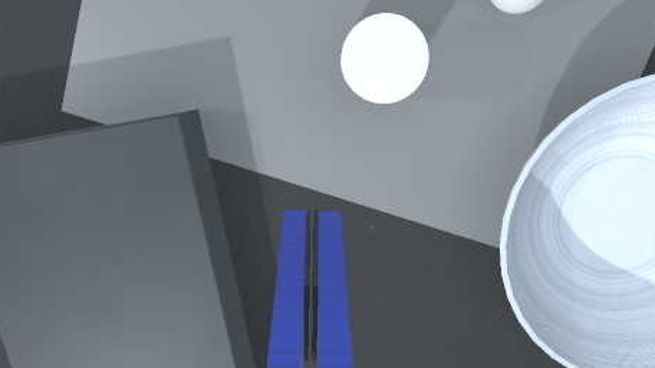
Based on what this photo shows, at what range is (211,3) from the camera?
0.288 m

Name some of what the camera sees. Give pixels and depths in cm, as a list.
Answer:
- bowl [651, 230]: 30.6 cm
- cylinder [384, 58]: 23.3 cm
- box [114, 289]: 28.3 cm

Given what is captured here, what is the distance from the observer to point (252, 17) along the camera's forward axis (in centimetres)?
28.9

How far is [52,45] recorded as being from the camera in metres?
0.295

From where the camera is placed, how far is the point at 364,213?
31.2cm

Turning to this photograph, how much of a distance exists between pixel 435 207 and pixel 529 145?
0.208ft

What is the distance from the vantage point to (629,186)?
0.301 m

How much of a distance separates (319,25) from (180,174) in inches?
4.41

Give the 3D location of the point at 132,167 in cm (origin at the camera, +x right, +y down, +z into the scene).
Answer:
(-10.1, -0.9, 26.8)

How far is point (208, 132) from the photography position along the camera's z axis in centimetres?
30.3

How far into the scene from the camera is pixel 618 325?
0.993 feet

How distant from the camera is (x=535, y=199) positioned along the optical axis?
295 millimetres

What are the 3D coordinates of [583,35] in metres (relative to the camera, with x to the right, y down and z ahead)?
(0.140, -0.081, 0.288)
